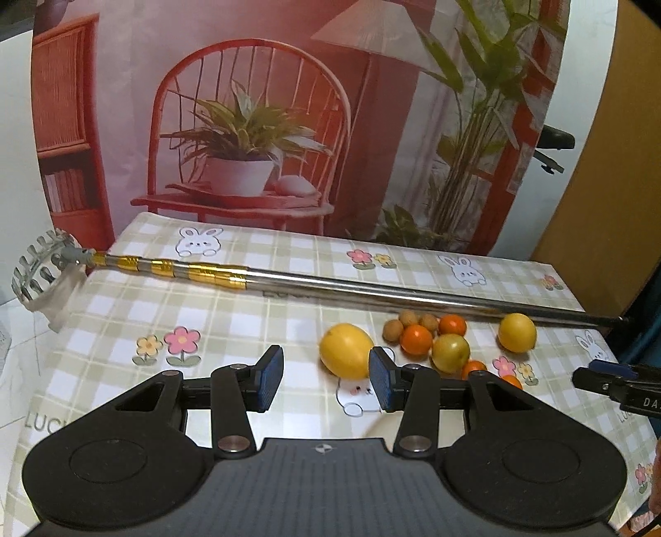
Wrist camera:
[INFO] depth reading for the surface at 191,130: 51.0 cm
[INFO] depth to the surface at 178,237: 44.6 cm
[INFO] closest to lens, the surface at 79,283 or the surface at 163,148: the surface at 79,283
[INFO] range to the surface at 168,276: 36.8 cm
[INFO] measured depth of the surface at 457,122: 56.2 cm
